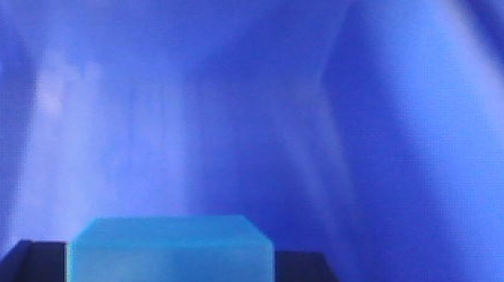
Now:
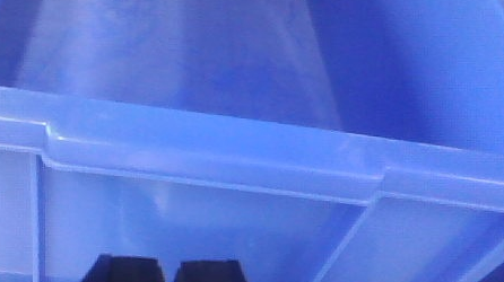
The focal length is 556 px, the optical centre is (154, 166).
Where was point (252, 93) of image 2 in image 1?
hidden
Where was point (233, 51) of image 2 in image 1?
[250, 205]
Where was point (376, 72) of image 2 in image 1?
[431, 268]
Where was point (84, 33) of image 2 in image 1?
[72, 213]
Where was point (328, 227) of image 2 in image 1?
out of view
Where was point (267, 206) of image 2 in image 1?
out of view
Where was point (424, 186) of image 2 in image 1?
out of view
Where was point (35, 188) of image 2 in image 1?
out of view
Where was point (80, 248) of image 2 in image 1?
out of view
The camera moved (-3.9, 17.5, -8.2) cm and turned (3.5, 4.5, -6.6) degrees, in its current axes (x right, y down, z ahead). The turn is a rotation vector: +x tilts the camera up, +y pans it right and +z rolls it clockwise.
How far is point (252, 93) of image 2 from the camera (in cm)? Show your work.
Match in image 1: hidden, so can't triangulate
Estimated depth ≈ 49.4 cm
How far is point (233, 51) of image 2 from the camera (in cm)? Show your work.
Match in image 1: (250, 205)
Lens distortion: small
Without the rotation = (250, 205) rotated by (-3.5, -4.5, 6.6) degrees = (199, 247)
Parallax in y = 247 - 51 = 196 px
Pixels from centre = 247 - 166 = 81 px
Depth = (focal length · move down - pixels from centre · move ahead) / parallax = (556 · 17.5 - 81 · (-8.2)) / 196 = (9730 - (-664.2)) / 196 = 10394.2 / 196 = 53.0 cm
